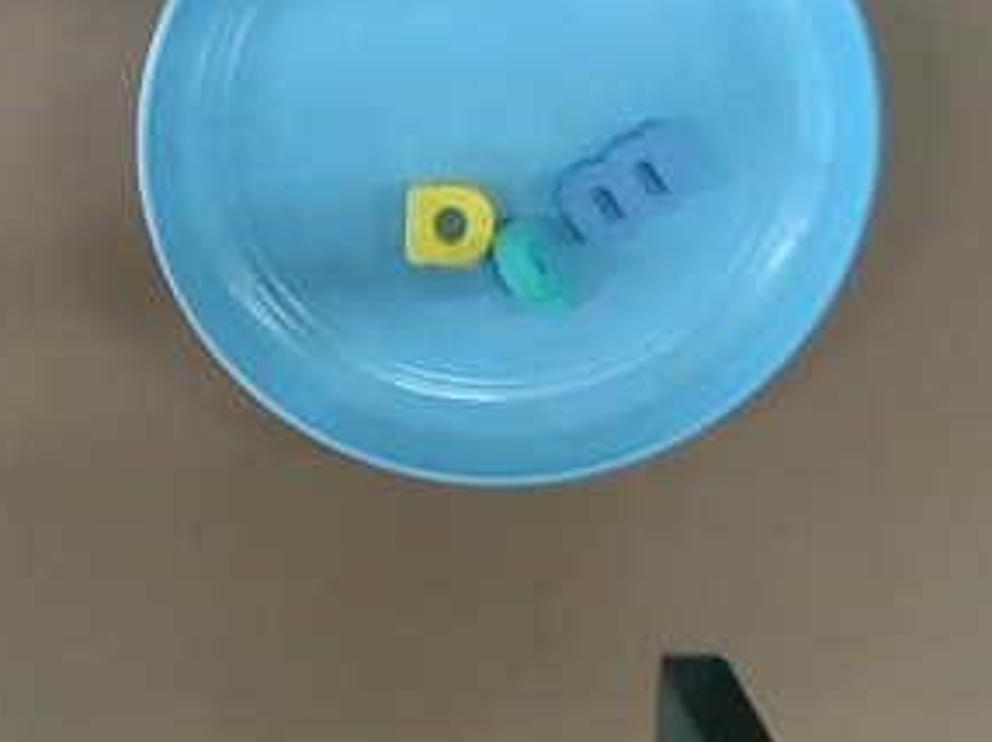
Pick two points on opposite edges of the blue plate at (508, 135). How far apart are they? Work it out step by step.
Physical size: about 19.6 cm
Opposite edges: (140, 135), (875, 135)
Size in the image = 875 - 140 = 735 px
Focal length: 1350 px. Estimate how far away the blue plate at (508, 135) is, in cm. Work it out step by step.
Depth = focal length * physical size / size in the image = 1350 * 19.6 / 735 = 36.0 cm
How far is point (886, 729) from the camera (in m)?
0.442
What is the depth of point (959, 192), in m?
0.383
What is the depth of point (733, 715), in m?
0.132
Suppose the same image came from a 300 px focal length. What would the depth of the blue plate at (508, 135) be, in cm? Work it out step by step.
Depth = focal length * physical size / size in the image = 300 * 19.6 / 735 = 8.0 cm
